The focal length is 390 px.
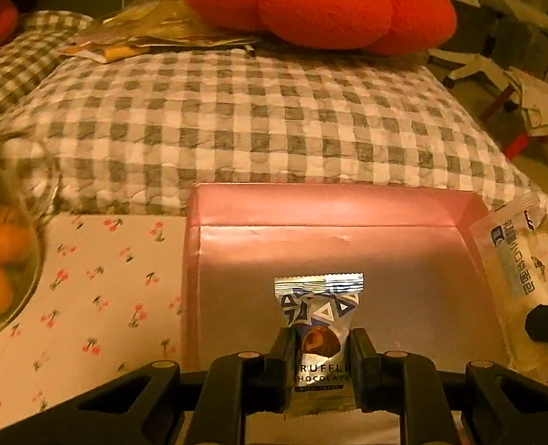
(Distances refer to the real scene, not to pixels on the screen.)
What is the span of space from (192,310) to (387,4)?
1.166ft

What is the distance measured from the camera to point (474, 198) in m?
0.328

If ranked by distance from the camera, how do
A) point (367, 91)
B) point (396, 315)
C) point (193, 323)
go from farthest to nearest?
point (367, 91) > point (396, 315) > point (193, 323)

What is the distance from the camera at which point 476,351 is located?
25.6 centimetres

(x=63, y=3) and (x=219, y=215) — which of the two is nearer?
(x=219, y=215)

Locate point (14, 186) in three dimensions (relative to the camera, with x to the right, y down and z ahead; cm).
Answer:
(-21.4, -3.2, 27.0)

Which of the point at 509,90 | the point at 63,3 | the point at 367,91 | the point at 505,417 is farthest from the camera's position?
the point at 509,90

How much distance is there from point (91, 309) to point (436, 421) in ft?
0.844

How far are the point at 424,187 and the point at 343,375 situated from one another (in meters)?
0.264

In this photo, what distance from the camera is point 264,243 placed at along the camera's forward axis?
0.318m

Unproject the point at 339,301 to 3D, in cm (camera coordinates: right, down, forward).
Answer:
(2.3, 2.8, 13.7)

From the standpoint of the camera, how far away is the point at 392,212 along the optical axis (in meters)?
0.335

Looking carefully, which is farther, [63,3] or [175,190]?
[63,3]

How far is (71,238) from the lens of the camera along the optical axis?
303mm

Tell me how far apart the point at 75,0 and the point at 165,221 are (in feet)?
1.862

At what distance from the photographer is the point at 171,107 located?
1.082ft

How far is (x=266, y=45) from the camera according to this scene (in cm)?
45.4

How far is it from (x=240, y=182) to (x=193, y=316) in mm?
109

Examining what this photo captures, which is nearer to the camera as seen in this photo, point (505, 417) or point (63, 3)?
point (505, 417)

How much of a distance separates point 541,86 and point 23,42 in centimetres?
143.7

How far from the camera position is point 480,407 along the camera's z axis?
0.234ft

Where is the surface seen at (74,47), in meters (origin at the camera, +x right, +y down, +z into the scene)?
(-0.275, -0.237, 0.441)

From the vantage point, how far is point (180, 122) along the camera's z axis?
325mm
